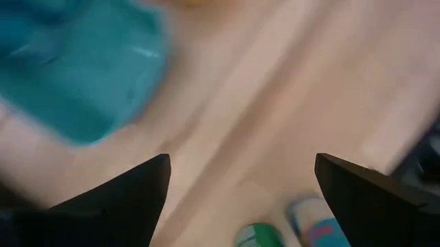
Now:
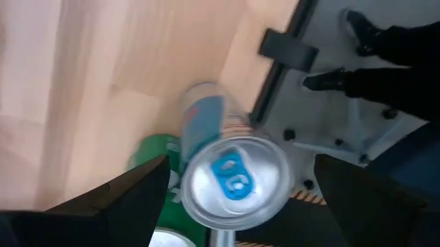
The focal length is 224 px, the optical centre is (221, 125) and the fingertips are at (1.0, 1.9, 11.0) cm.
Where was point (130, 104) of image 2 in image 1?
[253, 193]
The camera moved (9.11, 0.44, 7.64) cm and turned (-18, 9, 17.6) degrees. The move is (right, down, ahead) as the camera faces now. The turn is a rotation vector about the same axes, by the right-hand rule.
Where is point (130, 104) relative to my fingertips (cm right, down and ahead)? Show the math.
In image 1: (253, 193)
Lens distortion: small
Without the rotation = (253, 193) rotated by (18, -9, -17.6) degrees = (225, 114)
Parallax in x = 225 - 130 = 95 px
Pixels from centre = 225 - 221 = 4 px
Depth = (focal length * move right - pixels from centre * move ahead) / parallax = (224 * 9.11 - 4 * 7.64) / 95 = (2040.64 - 30.56) / 95 = 2010.08 / 95 = 21.2 cm
Right of the camera = (x - centre x) * depth / focal length = (130 - 221) * 21.2 / 224 = -8.6 cm
Down from the camera = (y - centre y) * depth / focal length = (104 - 125) * 21.2 / 224 = -2.0 cm
From the fingertips = (right, down, depth) - fingertips = (-8.6, -2.0, 21.2) - (1.0, 1.9, 11.0) = (-9.6, -3.9, 10.2) cm
Would the fingertips close on that exact spot? no
